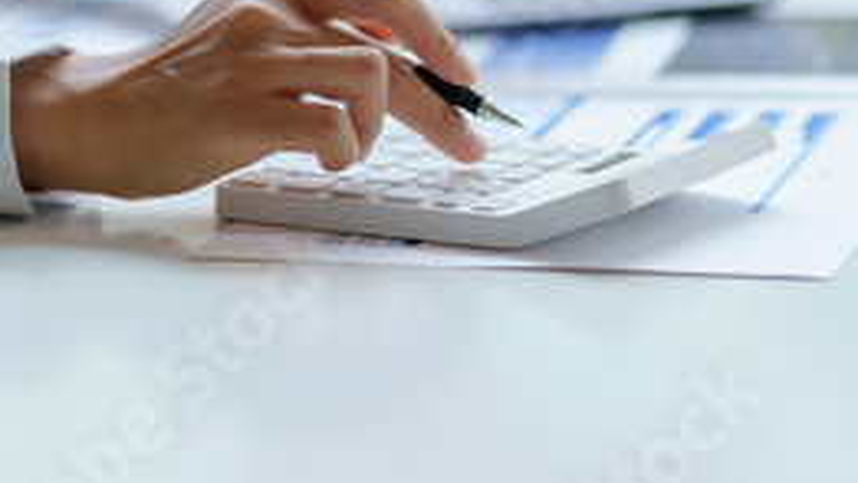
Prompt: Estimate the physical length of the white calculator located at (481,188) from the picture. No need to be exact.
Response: I'd put the white calculator located at (481,188) at 17 centimetres.

